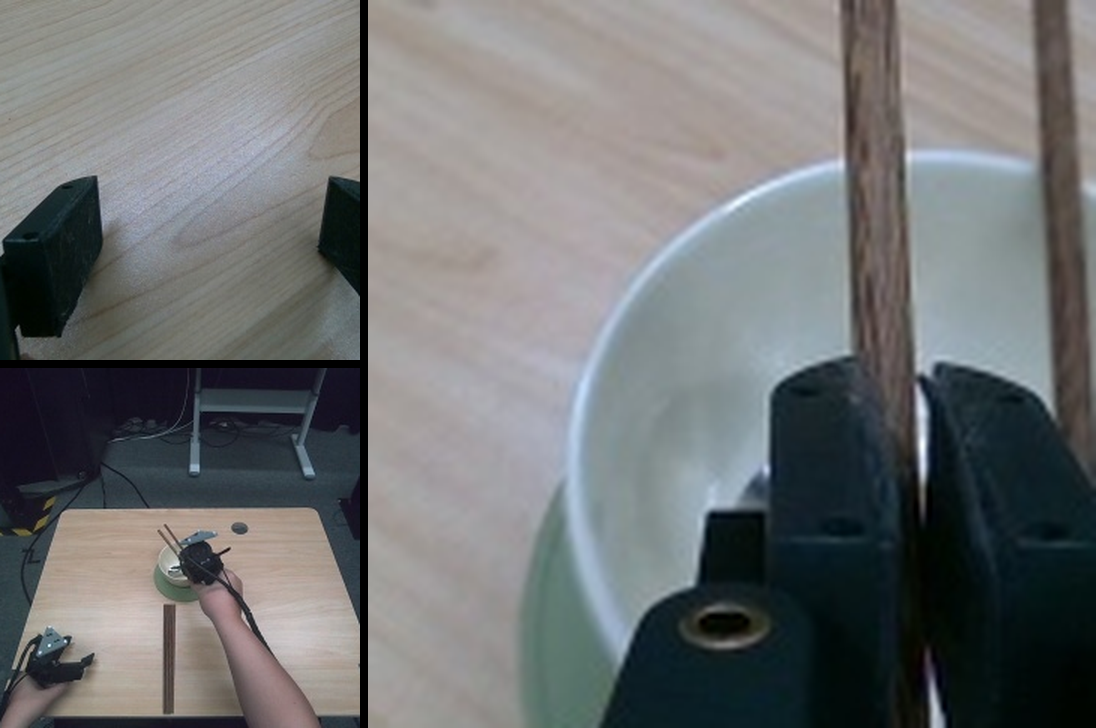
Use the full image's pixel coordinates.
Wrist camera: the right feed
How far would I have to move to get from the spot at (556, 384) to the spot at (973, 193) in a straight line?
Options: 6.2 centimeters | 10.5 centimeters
10.5 centimeters
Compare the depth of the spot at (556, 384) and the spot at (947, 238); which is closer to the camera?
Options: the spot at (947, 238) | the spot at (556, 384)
the spot at (947, 238)
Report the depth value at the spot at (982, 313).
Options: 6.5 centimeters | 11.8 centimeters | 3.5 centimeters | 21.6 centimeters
21.6 centimeters
